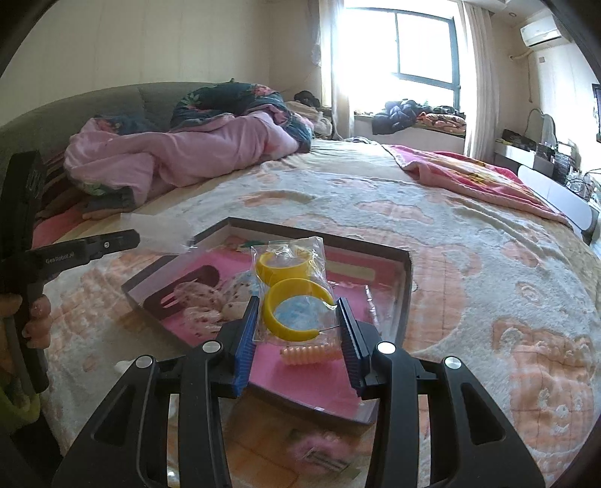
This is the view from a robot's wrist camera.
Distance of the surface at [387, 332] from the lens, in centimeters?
~21.0 cm
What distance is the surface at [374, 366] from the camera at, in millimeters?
~70 mm
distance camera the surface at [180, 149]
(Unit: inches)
~25.1 in
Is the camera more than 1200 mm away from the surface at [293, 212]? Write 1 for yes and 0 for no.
0
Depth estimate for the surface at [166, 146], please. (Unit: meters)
~0.612 m
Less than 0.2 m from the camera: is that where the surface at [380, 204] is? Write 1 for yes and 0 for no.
0
